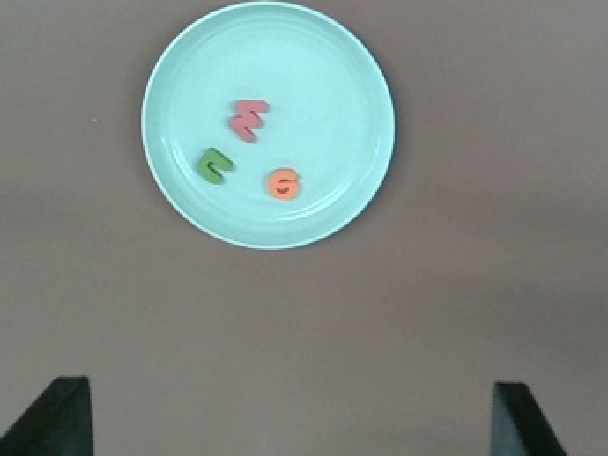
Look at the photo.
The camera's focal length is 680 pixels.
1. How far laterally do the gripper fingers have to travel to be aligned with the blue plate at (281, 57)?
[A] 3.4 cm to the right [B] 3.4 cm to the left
[B]
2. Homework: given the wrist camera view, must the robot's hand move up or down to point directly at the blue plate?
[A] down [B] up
[B]
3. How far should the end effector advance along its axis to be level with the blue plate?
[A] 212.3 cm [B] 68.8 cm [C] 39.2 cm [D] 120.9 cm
[C]
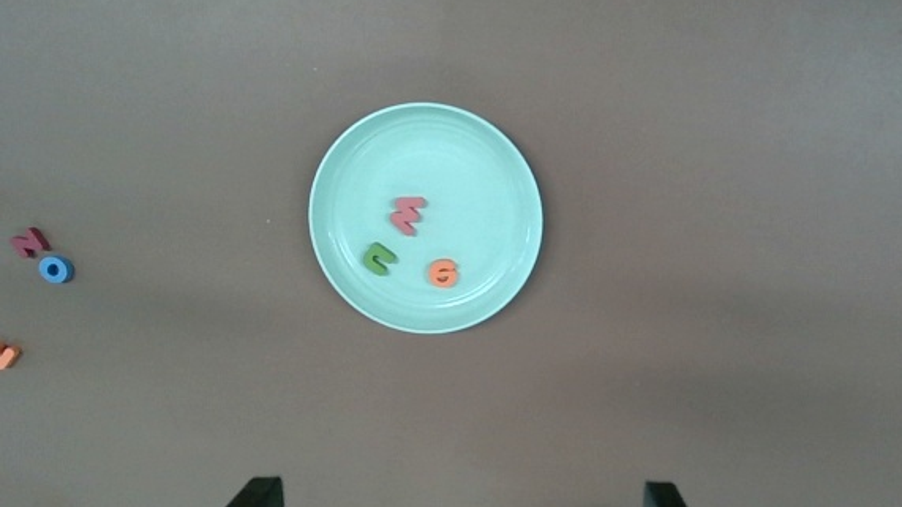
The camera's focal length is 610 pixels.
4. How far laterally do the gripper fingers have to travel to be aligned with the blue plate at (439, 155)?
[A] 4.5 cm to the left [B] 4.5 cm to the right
[A]
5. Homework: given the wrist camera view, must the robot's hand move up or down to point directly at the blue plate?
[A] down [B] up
[B]
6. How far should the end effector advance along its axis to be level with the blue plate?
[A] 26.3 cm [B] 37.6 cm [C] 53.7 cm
[B]
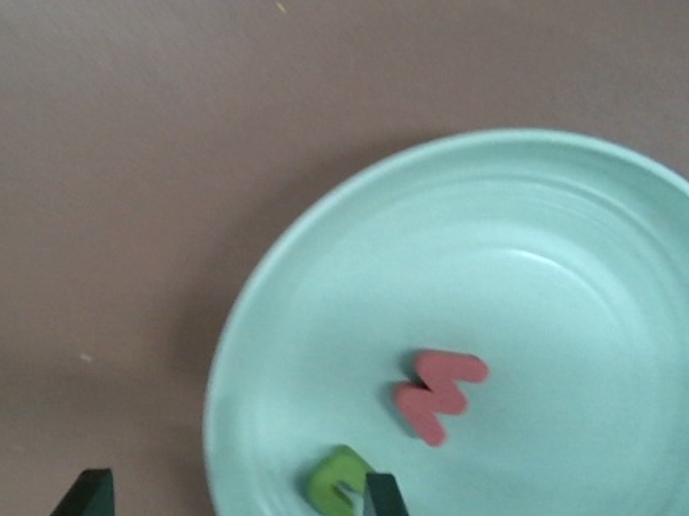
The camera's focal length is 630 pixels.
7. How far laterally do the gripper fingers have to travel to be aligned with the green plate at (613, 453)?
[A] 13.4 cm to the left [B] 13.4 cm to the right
[B]
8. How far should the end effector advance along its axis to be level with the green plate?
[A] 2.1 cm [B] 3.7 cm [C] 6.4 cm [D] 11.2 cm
[C]
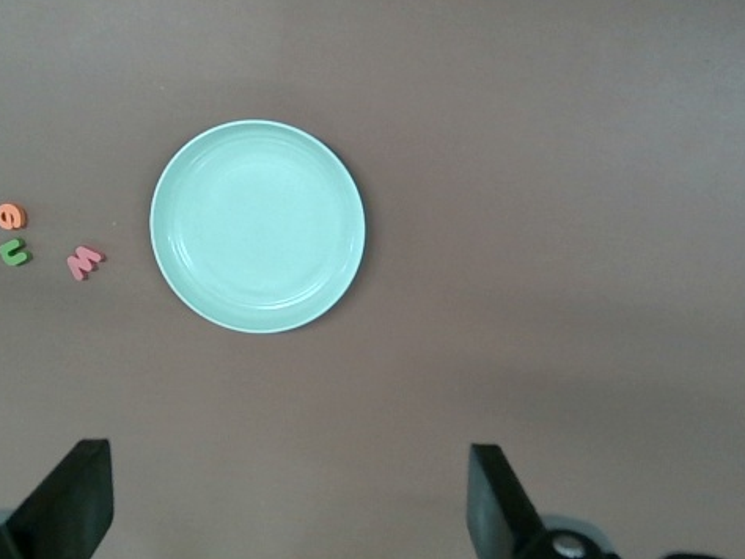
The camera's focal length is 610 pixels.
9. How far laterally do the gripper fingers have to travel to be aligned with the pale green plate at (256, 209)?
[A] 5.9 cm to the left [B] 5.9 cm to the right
[A]
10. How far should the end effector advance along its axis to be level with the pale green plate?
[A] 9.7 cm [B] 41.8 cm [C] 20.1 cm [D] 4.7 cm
[B]
